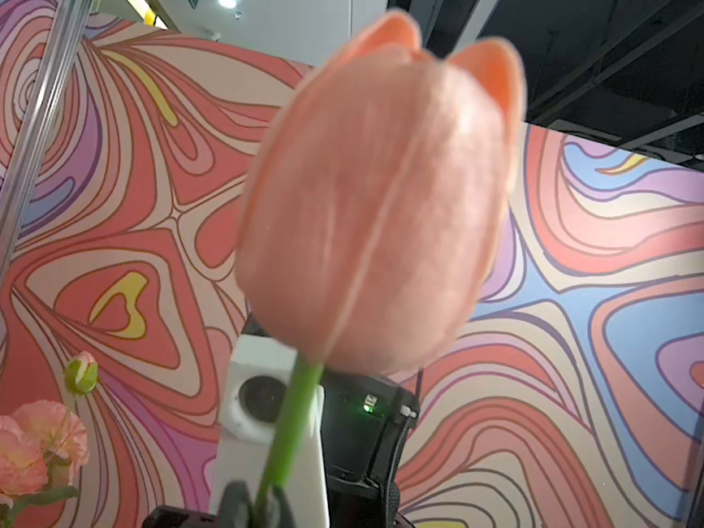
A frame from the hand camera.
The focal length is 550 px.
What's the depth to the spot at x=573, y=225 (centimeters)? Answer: 79.9
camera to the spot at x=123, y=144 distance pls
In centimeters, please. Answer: 78.2
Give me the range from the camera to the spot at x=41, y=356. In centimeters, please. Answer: 79.4
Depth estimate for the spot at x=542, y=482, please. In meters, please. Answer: 0.802
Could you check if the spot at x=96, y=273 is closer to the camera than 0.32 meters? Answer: No.
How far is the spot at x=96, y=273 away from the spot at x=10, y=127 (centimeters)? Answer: 24.8
